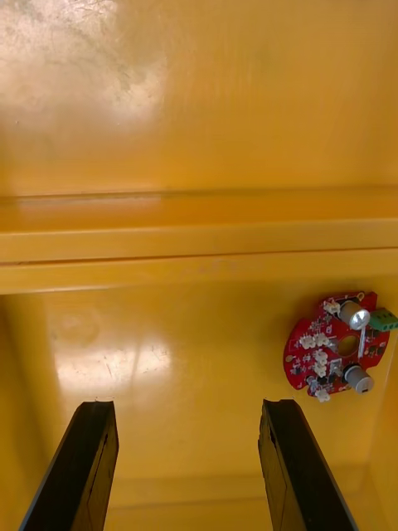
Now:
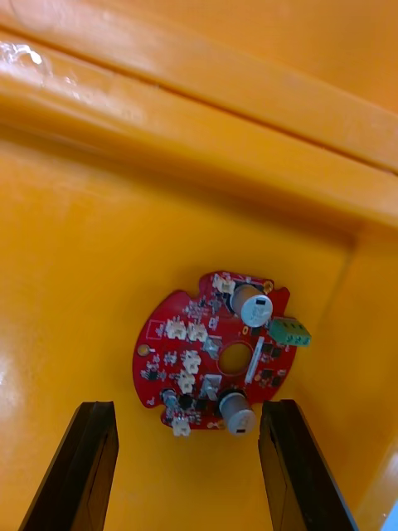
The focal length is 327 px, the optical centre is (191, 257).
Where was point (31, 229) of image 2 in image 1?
[199, 306]
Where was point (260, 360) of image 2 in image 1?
[366, 341]
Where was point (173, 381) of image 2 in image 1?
[311, 370]
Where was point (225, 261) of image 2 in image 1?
[326, 287]
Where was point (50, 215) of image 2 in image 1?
[208, 295]
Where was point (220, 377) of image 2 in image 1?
[340, 359]
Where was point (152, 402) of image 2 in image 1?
[300, 386]
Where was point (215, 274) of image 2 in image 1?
[324, 301]
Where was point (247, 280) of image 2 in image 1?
[345, 297]
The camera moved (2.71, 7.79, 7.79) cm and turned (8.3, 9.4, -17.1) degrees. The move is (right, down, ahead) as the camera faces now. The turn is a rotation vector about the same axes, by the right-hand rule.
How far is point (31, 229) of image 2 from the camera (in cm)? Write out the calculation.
In image 1: (199, 306)
Lens distortion: small
Corrected for the turn = (199, 306) rotated by (-8.3, -9.4, 17.1) degrees = (122, 348)
Parallax in y = 348 - 229 = 119 px
Pixels from centre = 348 - 257 = 91 px
Depth = (focal length * move down - pixels from centre * move ahead) / parallax = (327 * 7.79 - 91 * 7.79) / 119 = (2547.33 - 708.89) / 119 = 1838.44 / 119 = 15.4 cm
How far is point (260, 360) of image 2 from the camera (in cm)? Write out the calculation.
In image 1: (366, 341)
Lens distortion: small
Corrected for the turn = (366, 341) rotated by (-8.3, -9.4, 17.1) degrees = (272, 427)
Parallax in y = 427 - 360 = 67 px
Pixels from centre = 427 - 257 = 170 px
Depth = (focal length * move down - pixels from centre * move ahead) / parallax = (327 * 7.79 - 170 * 7.79) / 67 = (2547.33 - 1324.3) / 67 = 1223.03 / 67 = 18.3 cm
